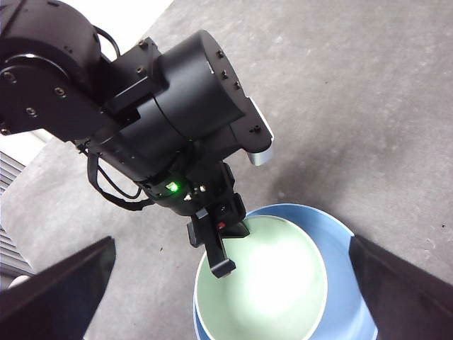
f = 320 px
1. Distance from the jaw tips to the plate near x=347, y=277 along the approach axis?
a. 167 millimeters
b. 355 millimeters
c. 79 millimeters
a. 167 millimeters
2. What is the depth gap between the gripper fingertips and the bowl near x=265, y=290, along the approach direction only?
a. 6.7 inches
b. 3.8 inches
a. 6.7 inches
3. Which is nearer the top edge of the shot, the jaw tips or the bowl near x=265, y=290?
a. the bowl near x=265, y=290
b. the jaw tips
b. the jaw tips
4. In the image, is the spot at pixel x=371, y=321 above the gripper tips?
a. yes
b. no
b. no
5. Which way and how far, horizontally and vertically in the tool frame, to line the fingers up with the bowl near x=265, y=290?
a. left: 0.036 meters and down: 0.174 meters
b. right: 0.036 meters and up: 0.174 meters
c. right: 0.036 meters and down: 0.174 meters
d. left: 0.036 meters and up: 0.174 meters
c. right: 0.036 meters and down: 0.174 meters
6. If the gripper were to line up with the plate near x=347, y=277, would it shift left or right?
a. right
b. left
a. right
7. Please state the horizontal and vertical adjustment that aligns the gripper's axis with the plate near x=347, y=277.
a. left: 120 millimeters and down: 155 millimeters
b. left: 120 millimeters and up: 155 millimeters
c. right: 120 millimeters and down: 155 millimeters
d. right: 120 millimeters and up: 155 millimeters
c. right: 120 millimeters and down: 155 millimeters
